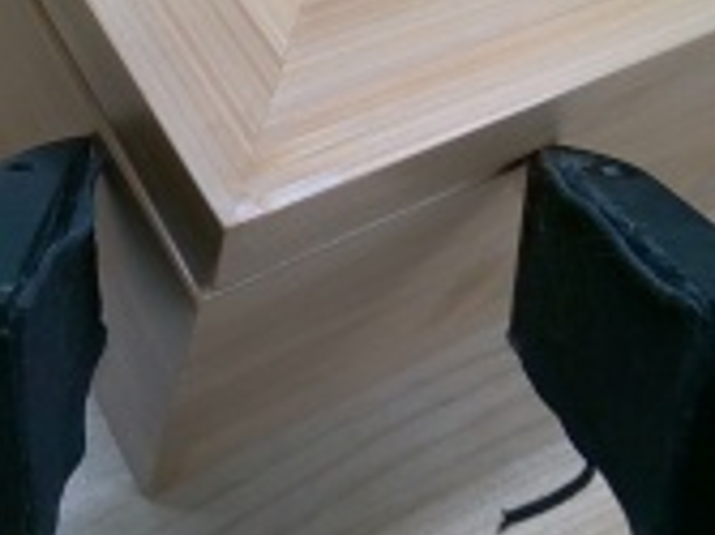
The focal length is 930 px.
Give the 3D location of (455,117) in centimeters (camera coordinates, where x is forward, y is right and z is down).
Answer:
(8.7, 0.9, -1.4)

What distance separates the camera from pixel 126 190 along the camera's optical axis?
0.091 metres

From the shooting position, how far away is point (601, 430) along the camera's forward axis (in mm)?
88

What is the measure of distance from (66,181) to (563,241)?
0.048 meters

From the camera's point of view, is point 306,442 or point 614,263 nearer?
point 614,263

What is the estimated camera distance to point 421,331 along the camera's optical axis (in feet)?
0.503

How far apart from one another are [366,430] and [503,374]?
2.9 centimetres

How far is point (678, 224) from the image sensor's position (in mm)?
85

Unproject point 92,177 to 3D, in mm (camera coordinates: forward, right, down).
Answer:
(90, -27, -9)

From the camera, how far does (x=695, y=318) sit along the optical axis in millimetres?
75

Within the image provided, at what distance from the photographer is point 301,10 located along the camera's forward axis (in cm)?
8.7

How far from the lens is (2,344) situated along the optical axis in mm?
69

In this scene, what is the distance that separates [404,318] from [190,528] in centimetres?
4.9

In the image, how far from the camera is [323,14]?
0.287 ft

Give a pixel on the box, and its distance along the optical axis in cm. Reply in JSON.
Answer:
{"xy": [340, 70], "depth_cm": 8.5}

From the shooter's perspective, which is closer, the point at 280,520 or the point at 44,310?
the point at 44,310

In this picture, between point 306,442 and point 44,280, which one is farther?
point 306,442

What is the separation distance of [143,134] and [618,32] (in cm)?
4.9
